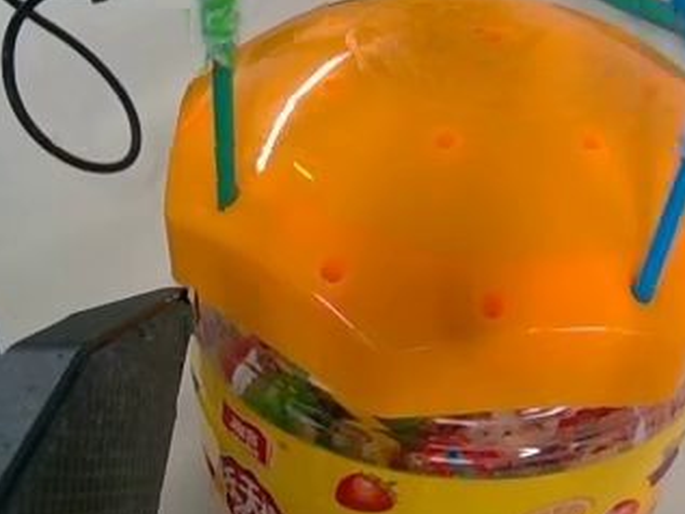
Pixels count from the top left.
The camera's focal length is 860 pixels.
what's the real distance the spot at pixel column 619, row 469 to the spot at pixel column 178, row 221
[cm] 9.8 centimeters
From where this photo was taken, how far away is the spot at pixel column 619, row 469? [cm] 16.4 centimeters
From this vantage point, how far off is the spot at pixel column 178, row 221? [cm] 15.9 centimeters
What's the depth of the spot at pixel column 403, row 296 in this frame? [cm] 14.1 centimeters
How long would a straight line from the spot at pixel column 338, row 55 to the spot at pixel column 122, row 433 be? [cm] 11.1 centimeters
